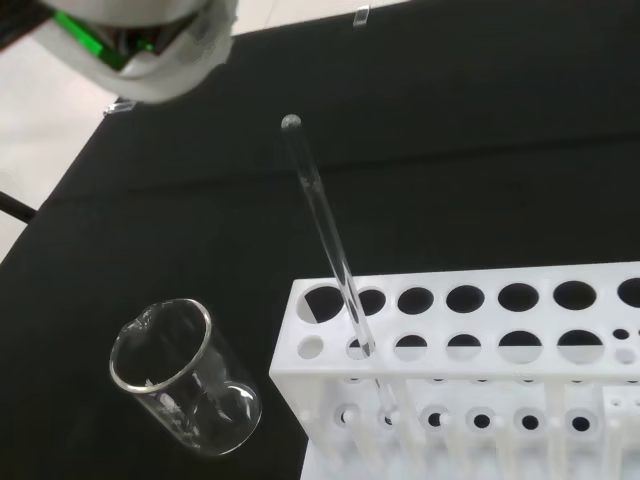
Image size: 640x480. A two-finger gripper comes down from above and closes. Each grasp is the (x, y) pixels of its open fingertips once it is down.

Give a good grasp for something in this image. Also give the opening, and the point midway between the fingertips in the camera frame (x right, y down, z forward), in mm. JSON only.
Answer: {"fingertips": [[121, 415], [235, 322]], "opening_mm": 90, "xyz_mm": [-93, 82, 398]}

